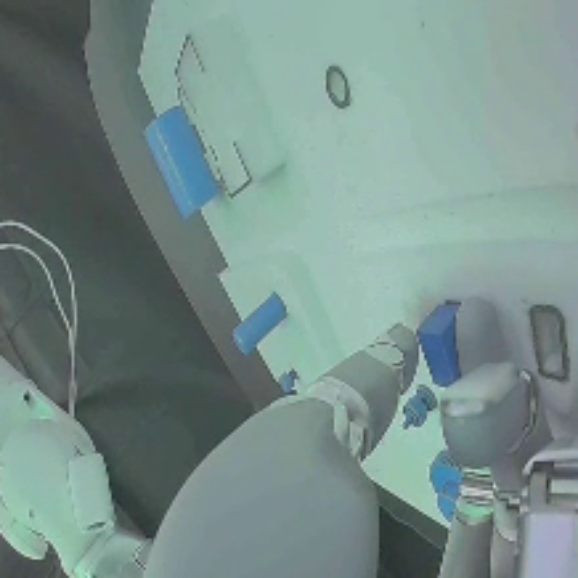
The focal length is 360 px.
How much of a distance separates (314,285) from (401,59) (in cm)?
13.6

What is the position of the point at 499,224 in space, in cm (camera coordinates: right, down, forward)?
(6.0, -1.8, 9.6)

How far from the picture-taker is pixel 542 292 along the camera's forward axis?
0.085 meters

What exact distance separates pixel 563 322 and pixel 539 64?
58 millimetres

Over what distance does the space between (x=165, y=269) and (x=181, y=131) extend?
840 millimetres

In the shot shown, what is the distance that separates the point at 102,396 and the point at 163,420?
19.7 centimetres

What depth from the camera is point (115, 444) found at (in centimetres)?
104.2

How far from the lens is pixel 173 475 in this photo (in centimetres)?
113.3

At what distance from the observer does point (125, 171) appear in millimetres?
610

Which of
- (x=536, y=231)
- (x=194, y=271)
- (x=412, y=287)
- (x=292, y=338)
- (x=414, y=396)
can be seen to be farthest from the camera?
(x=194, y=271)

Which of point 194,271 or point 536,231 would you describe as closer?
point 536,231

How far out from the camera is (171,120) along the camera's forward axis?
250mm

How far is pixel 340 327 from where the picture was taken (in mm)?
218

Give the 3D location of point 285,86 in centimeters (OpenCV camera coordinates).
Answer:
(-0.5, -7.0, 15.6)

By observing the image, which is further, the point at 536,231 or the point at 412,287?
the point at 412,287

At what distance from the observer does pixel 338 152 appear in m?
0.138

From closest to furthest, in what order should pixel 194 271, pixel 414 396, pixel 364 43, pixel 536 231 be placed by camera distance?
pixel 536 231 → pixel 364 43 → pixel 414 396 → pixel 194 271

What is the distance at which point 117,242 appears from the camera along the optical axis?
987mm

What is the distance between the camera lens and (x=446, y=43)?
0.267 feet

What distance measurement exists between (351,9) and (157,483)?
1237mm

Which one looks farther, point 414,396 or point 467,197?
point 414,396

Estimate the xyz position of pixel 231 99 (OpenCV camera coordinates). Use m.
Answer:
(-0.030, -0.071, 0.173)
